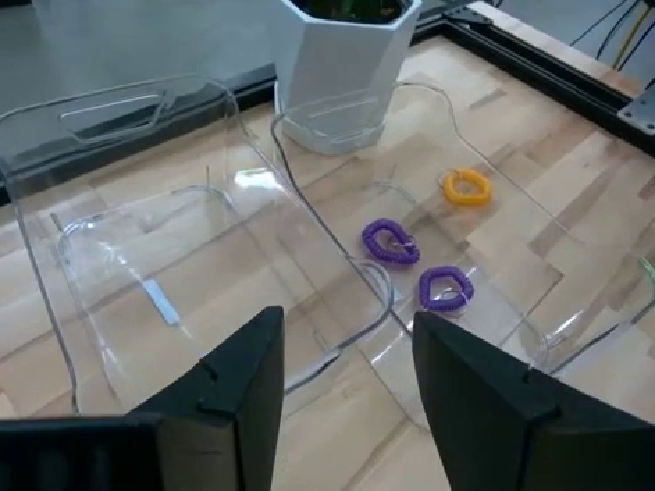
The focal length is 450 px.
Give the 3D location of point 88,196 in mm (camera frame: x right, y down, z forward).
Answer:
(-211, -43, 390)

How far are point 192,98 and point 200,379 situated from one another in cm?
37.6

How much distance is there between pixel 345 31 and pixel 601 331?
1.112 feet

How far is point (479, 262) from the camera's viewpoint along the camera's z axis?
0.422 m

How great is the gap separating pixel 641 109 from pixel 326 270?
503 mm

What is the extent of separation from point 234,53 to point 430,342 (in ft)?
8.024

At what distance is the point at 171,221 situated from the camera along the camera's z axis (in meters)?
0.390

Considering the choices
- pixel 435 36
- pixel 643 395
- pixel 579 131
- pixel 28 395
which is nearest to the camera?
pixel 28 395

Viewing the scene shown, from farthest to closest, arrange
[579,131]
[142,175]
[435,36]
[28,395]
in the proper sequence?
[435,36] > [579,131] > [142,175] > [28,395]

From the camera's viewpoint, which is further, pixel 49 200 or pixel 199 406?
pixel 49 200

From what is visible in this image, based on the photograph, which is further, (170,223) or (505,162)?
(505,162)

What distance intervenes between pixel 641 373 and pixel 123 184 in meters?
0.476

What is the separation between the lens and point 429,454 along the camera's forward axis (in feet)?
1.002

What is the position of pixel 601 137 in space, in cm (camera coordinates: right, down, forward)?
(35.7, -14.2, 59.6)

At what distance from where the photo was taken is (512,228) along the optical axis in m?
0.458

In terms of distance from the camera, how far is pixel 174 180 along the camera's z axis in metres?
0.421

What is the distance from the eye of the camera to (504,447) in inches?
2.65

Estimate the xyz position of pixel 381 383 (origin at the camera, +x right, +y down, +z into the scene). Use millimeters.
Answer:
(40, 102, 332)

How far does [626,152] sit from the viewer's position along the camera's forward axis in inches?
22.87

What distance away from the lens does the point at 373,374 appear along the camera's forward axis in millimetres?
335

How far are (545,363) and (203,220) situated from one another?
31.1 cm

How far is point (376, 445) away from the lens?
303mm

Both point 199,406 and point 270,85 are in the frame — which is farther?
point 270,85
